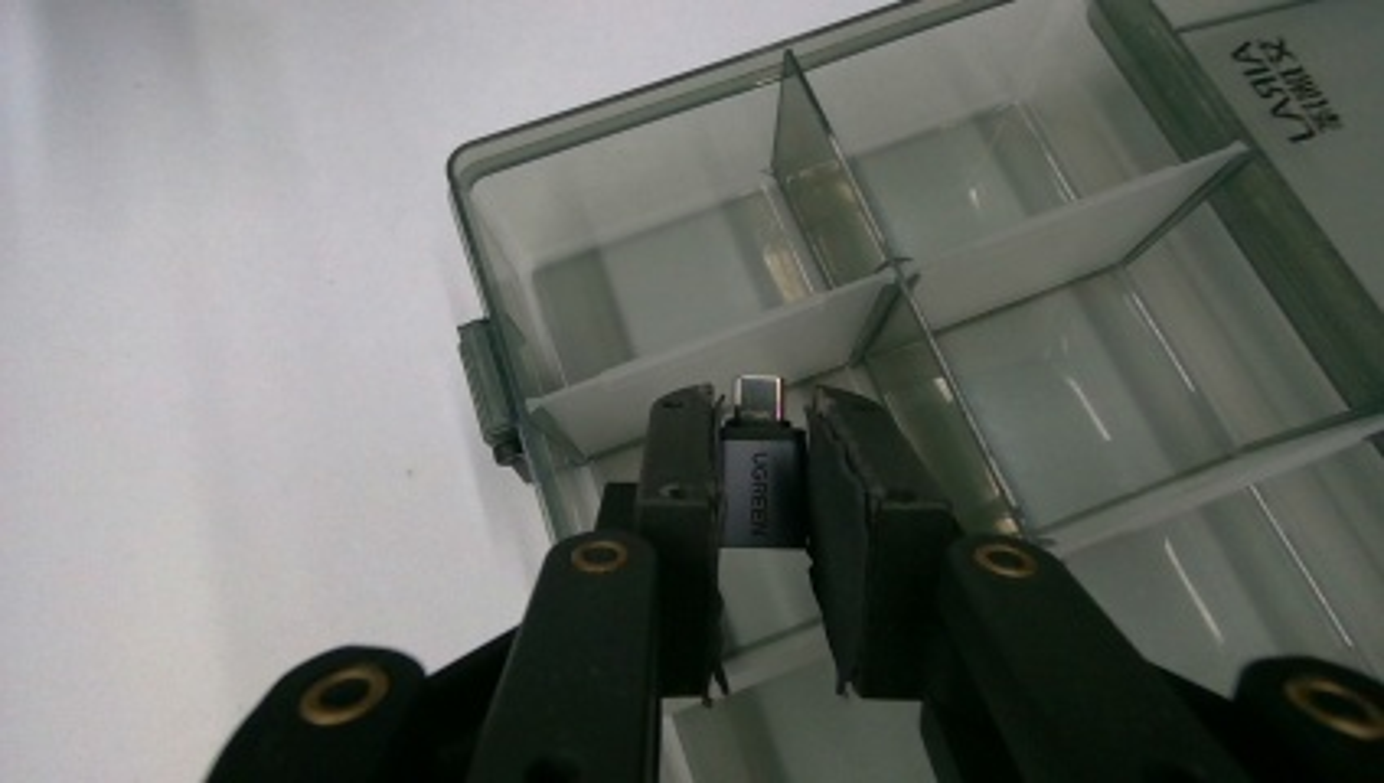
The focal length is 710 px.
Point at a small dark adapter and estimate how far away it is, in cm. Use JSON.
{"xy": [762, 442], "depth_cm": 10.1}
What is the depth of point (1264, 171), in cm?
11.7
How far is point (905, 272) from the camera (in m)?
0.114
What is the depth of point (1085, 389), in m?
0.148
